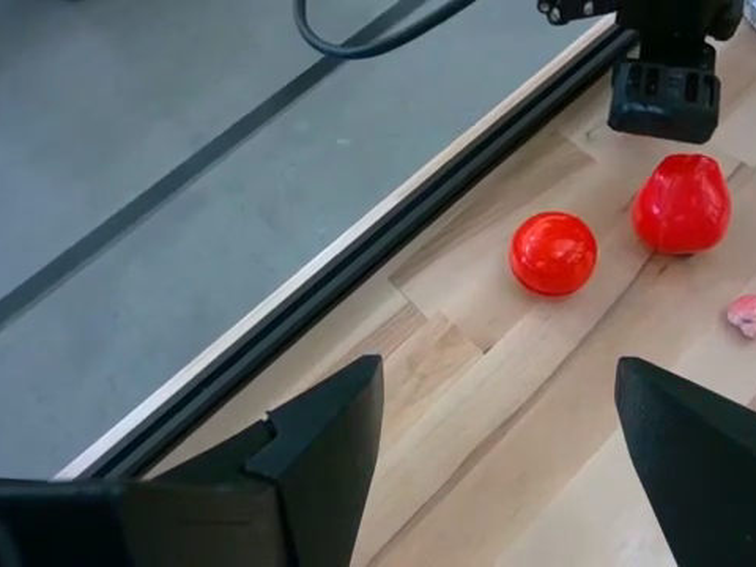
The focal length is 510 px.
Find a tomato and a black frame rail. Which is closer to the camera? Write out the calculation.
Tomato: at (553, 251), depth ≈ 30.8 cm
Black frame rail: at (418, 205), depth ≈ 36.6 cm
Depths: 30.8 < 36.6
Closer: tomato
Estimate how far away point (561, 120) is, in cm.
39.6
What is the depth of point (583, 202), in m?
0.364
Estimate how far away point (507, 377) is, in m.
0.319
